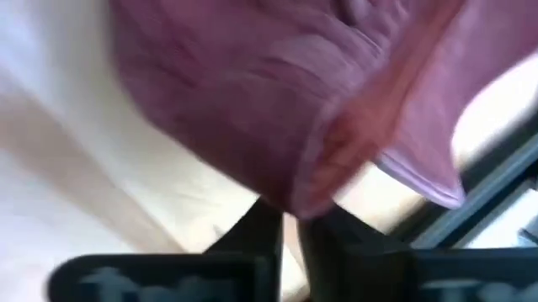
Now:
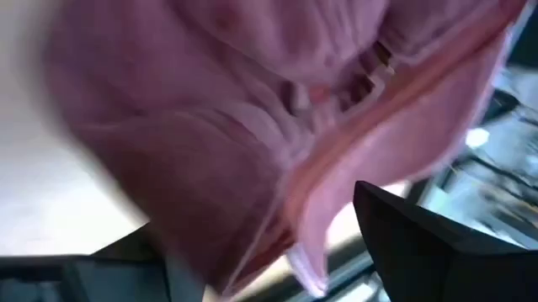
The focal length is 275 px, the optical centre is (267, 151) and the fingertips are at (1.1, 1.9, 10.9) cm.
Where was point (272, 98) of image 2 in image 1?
[325, 20]
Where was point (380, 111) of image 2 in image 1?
out of view
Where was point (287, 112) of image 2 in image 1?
[347, 26]
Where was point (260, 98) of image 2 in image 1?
[312, 24]
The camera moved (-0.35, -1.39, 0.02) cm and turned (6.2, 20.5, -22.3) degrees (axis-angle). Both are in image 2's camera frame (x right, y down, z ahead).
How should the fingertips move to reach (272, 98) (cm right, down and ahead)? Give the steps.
In image 1: (325, 20)
Lens distortion: small
With the camera's turn undone = (325, 20) rotated by (-6.2, -20.5, 22.3) degrees = (264, 69)
Disparity in y = 69 - 98 = -29 px
Pixels from centre = 69 - 151 = -82 px
Depth = (focal length * move down - pixels from centre * move ahead) / disparity = (275 * (-1.39) - (-82) * 0.02) / (-29) = (-382.25 - (-1.64)) / (-29) = -380.61 / (-29) = 13.1 cm
Right of the camera = (x - centre x) * depth / focal length = (272 - 267) * 13.1 / 275 = 0.2 cm
Down from the camera = (y - centre y) * depth / focal length = (98 - 151) * 13.1 / 275 = -2.5 cm
From the fingertips = (right, down, depth) - fingertips = (0.2, -2.5, 13.1) - (1.1, 1.9, 10.9) = (-0.9, -4.4, 2.2) cm
Between the fingers? no
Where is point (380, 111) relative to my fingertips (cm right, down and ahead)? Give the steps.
In image 1: out of view, so can't triangulate
Depth by eye ≈ 16.2 cm
Right of the camera = (x - centre x) * depth / focal length = (380 - 267) * 16.2 / 275 = 6.7 cm
Down from the camera = (y - centre y) * depth / focal length = (111 - 151) * 16.2 / 275 = -2.4 cm
From the fingertips = (right, down, depth) - fingertips = (6.7, -2.4, 16.2) - (1.1, 1.9, 10.9) = (5.6, -4.3, 5.3) cm
Between the fingers? no
